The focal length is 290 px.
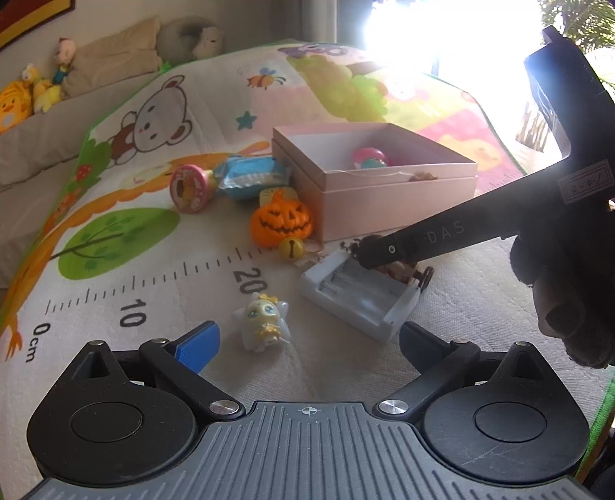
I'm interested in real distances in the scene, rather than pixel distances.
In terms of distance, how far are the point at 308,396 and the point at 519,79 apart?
2226 millimetres

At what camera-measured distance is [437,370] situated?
78 mm

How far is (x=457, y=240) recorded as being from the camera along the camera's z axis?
11.8 cm

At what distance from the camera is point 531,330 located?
0.173 meters

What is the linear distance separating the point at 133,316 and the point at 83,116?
1.192m

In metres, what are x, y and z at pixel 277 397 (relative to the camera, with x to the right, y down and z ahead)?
(-0.018, 0.081, 0.147)

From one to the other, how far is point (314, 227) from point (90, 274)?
23.1 cm

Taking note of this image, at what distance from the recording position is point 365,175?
9.45 inches

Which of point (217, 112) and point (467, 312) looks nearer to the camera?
point (467, 312)

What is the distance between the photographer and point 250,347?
167 millimetres

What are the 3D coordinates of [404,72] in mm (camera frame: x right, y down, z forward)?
(223, -423, 550)

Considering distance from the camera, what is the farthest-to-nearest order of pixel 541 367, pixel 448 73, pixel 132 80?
pixel 448 73 > pixel 132 80 > pixel 541 367

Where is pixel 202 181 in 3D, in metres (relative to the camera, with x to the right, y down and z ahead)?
(-0.116, -0.080, 0.294)

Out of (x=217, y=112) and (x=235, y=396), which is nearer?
(x=235, y=396)

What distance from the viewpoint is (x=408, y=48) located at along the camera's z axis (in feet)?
7.990

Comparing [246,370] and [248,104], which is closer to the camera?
[246,370]

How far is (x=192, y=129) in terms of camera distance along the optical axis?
1.846 feet

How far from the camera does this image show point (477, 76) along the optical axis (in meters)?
1.711

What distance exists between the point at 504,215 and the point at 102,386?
154mm

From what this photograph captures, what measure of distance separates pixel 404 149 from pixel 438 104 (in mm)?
242

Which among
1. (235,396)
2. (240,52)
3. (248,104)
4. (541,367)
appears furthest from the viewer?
(240,52)

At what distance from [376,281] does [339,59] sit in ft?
1.908

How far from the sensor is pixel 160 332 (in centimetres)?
17.9
